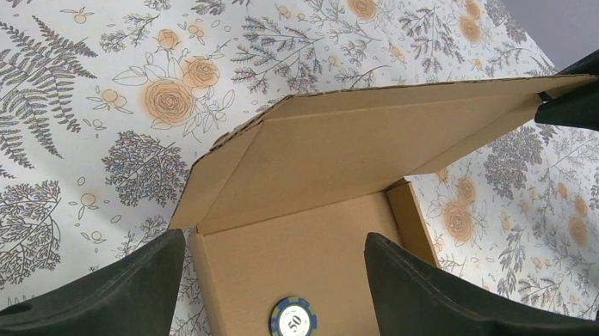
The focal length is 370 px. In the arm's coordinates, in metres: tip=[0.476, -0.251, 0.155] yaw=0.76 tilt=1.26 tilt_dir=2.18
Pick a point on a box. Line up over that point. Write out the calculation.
Box: at (296, 185)
Where the gripper would land: (207, 273)
Error right in the image ≈ 0.040 m
Error up in the image ≈ 0.051 m
Image right, in the arm's axes = (cos(yaw), sin(yaw)) = (cos(0.76), sin(0.76)) = (0.725, 0.689)
Image up, in the arm's axes = (-sin(yaw), cos(yaw)) = (-0.689, 0.725)
Move = error right × image right + error up × image up = 0.040 × (0.725, 0.689) + 0.051 × (-0.689, 0.725) = (-0.006, 0.065) m
New position = tip + move = (0.476, -0.251) + (-0.006, 0.065) = (0.470, -0.186) m
Distance to move = √((-0.006)² + 0.065²) = 0.065 m
Lined up to begin with (within 0.02 m)? 0.065 ≥ 0.02, so no
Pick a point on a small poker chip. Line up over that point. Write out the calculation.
Small poker chip: at (293, 320)
Where the gripper would land: (207, 273)
Error right in the image ≈ 0.076 m
Error up in the image ≈ -0.029 m
Image right, in the arm's axes = (cos(yaw), sin(yaw)) = (cos(0.76), sin(0.76)) = (0.725, 0.689)
Image up, in the arm's axes = (-sin(yaw), cos(yaw)) = (-0.689, 0.725)
Move = error right × image right + error up × image up = 0.076 × (0.725, 0.689) + (-0.029) × (-0.689, 0.725) = (0.075, 0.031) m
New position = tip + move = (0.476, -0.251) + (0.075, 0.031) = (0.551, -0.220) m
Distance to move = √(0.075² + 0.031²) = 0.081 m
Lined up to begin with (within 0.02 m)? 0.081 ≥ 0.02, so no
